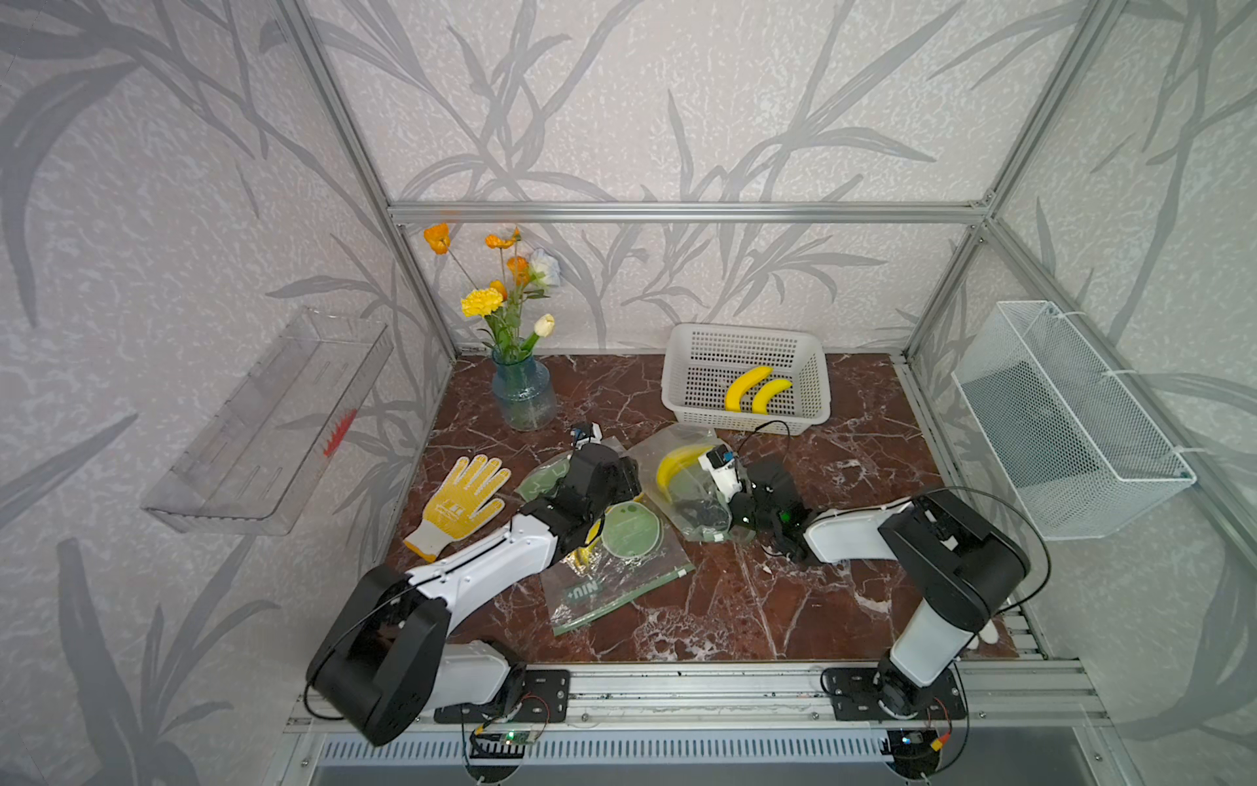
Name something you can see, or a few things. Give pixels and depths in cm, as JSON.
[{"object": "artificial flower bouquet", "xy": [500, 304], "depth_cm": 88.0}, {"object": "blue glass vase", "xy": [523, 392], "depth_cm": 100.0}, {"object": "yellow work glove", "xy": [465, 502], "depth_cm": 95.8}]
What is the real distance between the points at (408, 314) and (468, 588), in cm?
80.0
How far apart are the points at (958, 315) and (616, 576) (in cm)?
93.8
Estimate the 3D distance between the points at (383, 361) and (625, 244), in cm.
52.7
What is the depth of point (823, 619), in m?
0.83
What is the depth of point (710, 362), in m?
1.19
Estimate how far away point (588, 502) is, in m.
0.66
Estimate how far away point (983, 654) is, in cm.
79.6
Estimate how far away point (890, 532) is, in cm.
50.6
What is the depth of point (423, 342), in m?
1.15
